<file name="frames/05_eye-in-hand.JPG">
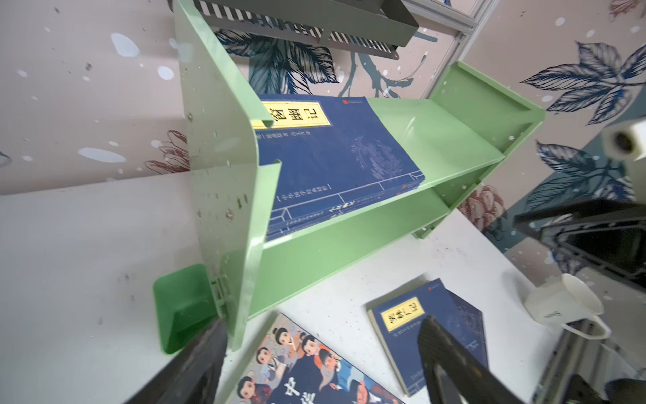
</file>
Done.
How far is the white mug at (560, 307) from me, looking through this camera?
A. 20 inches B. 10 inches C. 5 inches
A

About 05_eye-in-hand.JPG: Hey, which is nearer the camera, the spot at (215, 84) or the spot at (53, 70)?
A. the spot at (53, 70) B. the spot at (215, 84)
B

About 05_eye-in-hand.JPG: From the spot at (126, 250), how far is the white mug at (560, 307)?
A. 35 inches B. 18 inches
A

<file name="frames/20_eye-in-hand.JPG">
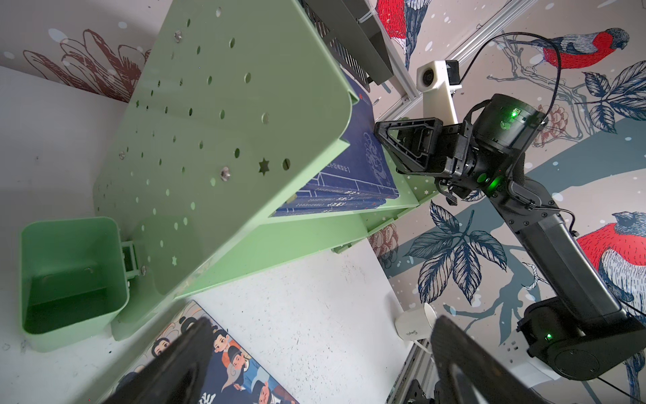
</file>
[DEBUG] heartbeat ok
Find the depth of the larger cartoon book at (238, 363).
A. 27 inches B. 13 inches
B

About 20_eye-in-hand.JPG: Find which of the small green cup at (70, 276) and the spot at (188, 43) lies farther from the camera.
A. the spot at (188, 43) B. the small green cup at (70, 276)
B

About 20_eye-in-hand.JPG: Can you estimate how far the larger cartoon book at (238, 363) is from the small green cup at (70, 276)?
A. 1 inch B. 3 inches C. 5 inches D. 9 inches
D

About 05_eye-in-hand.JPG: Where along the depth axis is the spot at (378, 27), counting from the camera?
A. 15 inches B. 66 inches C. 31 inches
A

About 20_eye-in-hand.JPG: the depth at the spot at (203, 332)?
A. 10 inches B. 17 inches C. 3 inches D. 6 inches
C

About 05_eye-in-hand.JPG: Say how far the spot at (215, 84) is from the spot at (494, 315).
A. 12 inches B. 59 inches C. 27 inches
C

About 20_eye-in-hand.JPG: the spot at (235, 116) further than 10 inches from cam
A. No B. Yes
A

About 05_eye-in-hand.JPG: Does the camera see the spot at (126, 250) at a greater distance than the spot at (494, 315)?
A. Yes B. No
B

